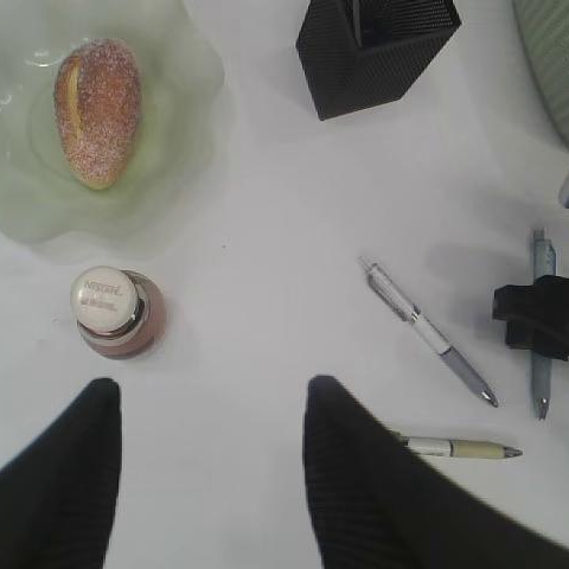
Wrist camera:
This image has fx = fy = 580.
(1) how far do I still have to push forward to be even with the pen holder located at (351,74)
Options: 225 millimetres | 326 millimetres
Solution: 326 millimetres
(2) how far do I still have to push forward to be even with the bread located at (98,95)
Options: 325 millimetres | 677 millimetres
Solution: 325 millimetres
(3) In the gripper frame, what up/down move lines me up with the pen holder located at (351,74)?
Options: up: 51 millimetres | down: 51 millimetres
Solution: up: 51 millimetres
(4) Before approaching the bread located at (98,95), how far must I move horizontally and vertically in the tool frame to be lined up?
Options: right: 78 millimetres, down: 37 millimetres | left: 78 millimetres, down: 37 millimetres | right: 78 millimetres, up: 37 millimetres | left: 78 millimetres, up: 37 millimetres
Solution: left: 78 millimetres, up: 37 millimetres
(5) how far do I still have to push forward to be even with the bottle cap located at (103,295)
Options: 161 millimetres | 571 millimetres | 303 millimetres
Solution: 161 millimetres
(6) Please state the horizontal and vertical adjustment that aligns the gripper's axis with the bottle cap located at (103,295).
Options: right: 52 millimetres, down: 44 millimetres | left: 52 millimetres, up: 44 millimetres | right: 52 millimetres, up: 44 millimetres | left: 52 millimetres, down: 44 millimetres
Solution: left: 52 millimetres, down: 44 millimetres
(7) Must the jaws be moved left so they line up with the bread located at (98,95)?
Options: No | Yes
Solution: Yes
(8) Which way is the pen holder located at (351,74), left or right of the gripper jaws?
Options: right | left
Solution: right
